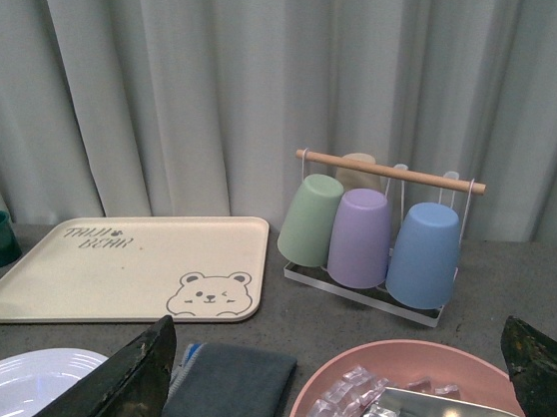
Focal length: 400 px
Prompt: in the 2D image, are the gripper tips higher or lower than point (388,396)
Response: The gripper tips are higher in the 2D image.

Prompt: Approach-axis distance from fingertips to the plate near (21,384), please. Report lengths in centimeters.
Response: The forward distance from the fingertips along the approach axis to the plate near (21,384) is 19.3 cm.

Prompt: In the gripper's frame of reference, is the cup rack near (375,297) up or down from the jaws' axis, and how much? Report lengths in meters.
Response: For the arm to point straight at the cup rack near (375,297), its up/down shift in the end effector's frame is 0.261 m down.

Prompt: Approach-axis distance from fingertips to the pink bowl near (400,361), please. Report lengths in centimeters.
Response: The forward distance from the fingertips along the approach axis to the pink bowl near (400,361) is 17.1 cm.

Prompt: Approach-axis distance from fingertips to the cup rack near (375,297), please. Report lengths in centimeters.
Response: The forward distance from the fingertips along the approach axis to the cup rack near (375,297) is 33.7 cm.

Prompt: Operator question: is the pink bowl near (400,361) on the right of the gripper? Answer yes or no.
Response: Yes

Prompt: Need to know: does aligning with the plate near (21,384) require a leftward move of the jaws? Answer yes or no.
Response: Yes

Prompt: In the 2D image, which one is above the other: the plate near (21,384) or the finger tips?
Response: In the 2D image, the finger tips are above the plate near (21,384).

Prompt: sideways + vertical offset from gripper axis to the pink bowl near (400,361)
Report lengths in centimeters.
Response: In the end effector's frame, pointing the fingers straight at the pink bowl near (400,361) calls for a shift of 8.1 cm to the right and 19.8 cm down.

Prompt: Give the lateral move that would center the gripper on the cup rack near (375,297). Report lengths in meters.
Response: The left/right gap between the gripper fingers and the cup rack near (375,297) measures 0.093 m to the right.

